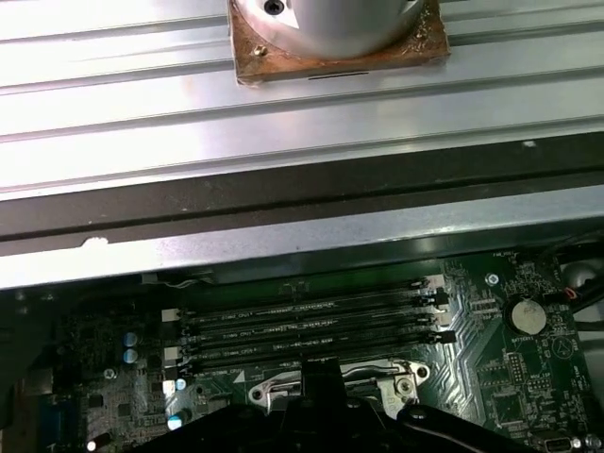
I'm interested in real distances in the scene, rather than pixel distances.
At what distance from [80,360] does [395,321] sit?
0.18 metres

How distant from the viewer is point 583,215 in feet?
0.26

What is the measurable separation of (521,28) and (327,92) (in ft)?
0.52

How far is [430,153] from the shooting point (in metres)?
0.08

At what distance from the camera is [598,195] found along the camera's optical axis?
0.259 ft

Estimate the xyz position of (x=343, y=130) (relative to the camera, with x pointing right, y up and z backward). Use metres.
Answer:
(0.031, 0.071, -0.268)

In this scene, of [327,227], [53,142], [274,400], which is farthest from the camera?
[53,142]

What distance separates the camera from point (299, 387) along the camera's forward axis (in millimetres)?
205

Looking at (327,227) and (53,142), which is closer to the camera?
(327,227)

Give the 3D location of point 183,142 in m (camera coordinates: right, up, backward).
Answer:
(-0.082, 0.062, -0.264)

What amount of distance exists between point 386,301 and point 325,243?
0.15 metres

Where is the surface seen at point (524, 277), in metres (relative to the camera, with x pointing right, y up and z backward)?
(0.135, -0.029, -0.224)

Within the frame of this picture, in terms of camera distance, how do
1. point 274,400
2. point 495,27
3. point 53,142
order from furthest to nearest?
point 495,27 → point 53,142 → point 274,400

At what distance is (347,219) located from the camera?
7.8 cm

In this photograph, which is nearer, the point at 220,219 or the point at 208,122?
the point at 220,219

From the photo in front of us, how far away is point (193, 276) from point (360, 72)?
190 mm

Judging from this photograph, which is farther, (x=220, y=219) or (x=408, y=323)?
(x=408, y=323)

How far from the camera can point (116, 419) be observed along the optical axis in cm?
20.6

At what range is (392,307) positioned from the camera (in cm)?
21.7

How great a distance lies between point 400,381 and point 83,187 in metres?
0.24

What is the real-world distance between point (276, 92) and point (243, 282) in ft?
0.47

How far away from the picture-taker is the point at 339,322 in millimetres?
216

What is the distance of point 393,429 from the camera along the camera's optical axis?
0.10 m
